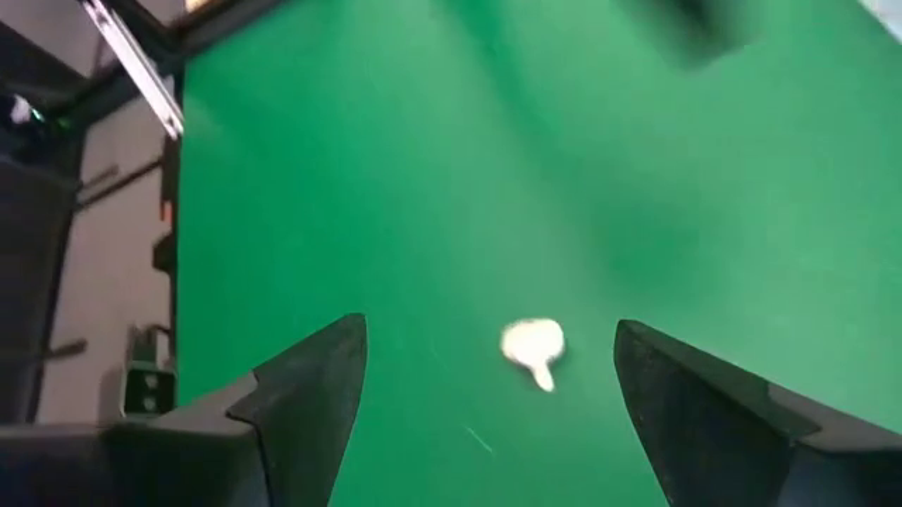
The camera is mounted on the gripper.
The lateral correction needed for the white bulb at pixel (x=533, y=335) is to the right.
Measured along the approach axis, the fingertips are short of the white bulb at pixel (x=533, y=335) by 13 cm.
